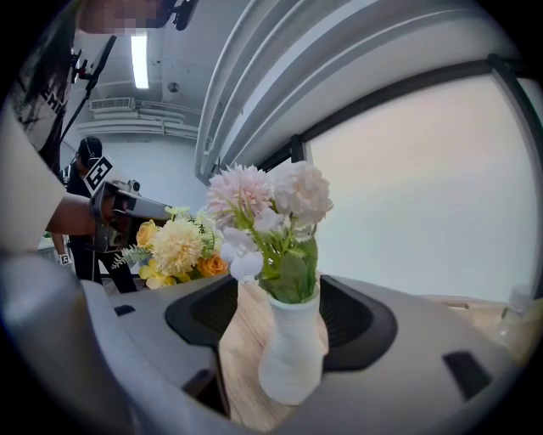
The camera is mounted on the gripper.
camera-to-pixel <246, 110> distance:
39.8 in
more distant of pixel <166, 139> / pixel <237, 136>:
Pixel <166, 139>
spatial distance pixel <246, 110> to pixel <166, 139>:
88.9 in
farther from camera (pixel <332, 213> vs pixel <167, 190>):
Pixel <167, 190>
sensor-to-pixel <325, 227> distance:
38.4 in
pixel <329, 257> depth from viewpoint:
36.6 in
